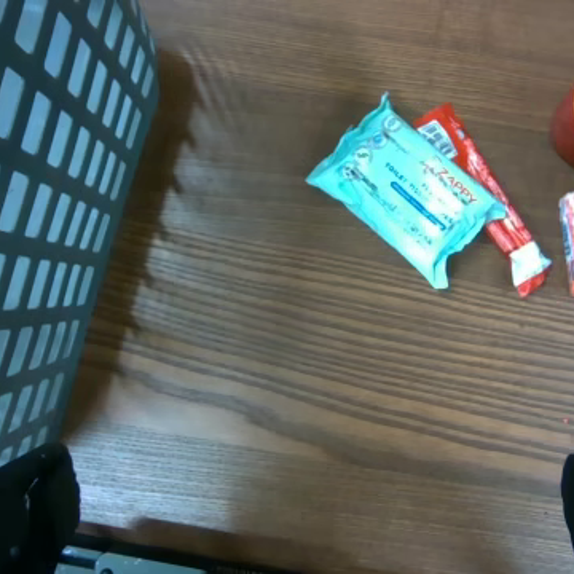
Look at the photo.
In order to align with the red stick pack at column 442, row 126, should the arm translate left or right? right
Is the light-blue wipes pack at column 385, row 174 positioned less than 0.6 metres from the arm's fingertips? yep
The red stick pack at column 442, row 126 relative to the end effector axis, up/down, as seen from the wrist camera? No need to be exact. 0.01 metres up
